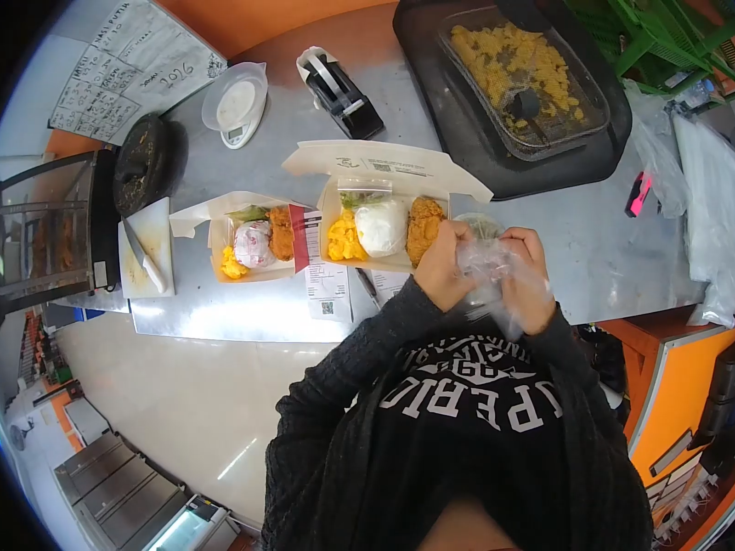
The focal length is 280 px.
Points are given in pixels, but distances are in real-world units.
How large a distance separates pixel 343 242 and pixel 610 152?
504 mm

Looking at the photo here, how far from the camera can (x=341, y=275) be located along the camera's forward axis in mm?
476

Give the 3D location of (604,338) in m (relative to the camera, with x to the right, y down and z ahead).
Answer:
(0.966, 0.259, 0.833)

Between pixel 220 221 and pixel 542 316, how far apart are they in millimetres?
525

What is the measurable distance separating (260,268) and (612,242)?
634mm

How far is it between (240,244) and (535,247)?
449 millimetres

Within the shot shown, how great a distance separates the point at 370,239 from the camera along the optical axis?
41.5cm

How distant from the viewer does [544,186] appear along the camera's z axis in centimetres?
37.3

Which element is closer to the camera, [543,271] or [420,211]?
[543,271]

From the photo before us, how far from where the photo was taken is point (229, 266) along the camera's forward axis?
0.477m

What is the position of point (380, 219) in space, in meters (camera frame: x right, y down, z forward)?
(0.017, -0.082, 0.405)

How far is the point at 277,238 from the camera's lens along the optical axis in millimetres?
452

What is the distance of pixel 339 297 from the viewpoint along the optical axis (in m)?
0.479

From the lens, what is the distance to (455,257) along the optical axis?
27.2 centimetres

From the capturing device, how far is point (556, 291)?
39.0 cm

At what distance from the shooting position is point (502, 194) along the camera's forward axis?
397 millimetres

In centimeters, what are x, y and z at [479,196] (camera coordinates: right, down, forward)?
(13.6, -9.9, 31.9)

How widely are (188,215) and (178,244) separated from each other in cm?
17.2

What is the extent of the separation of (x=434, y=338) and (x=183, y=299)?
0.601m
